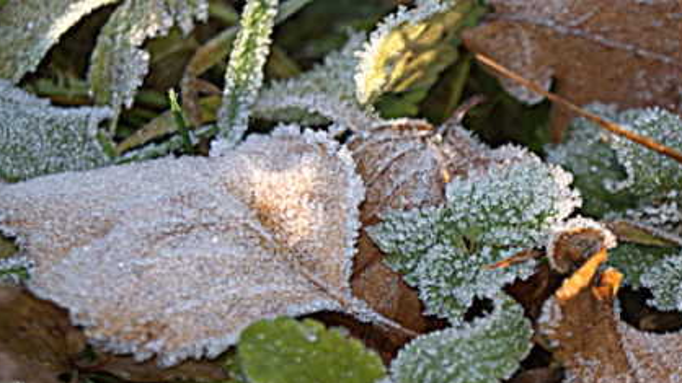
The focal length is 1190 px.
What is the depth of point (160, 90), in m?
0.203
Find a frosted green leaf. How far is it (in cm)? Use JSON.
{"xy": [475, 233], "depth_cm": 16.3}
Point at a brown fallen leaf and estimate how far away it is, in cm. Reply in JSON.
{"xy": [407, 188], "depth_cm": 17.1}
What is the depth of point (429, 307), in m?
0.161
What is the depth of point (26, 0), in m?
0.187
